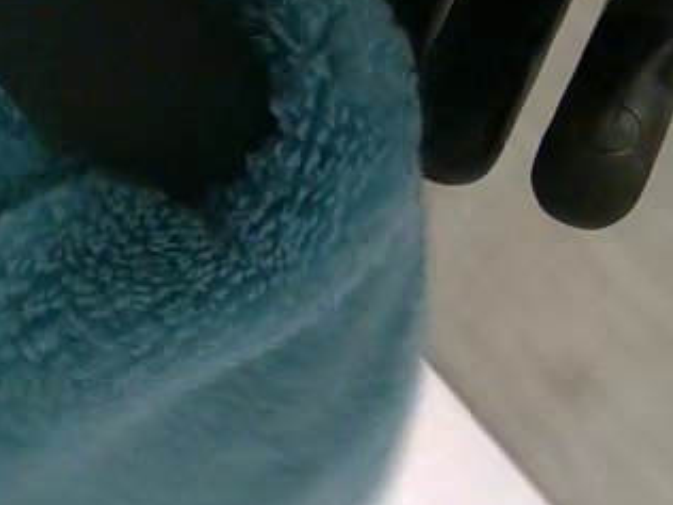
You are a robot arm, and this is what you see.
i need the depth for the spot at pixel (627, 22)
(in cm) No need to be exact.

12 centimeters.

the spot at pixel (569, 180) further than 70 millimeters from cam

Yes

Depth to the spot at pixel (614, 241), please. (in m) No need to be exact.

Depth: 0.56 meters.

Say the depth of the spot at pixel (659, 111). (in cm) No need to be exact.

The depth is 12 centimeters.

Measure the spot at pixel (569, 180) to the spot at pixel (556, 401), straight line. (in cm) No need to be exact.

Somewhere around 49 centimeters.

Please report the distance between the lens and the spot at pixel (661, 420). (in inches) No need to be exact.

Close to 22 inches.

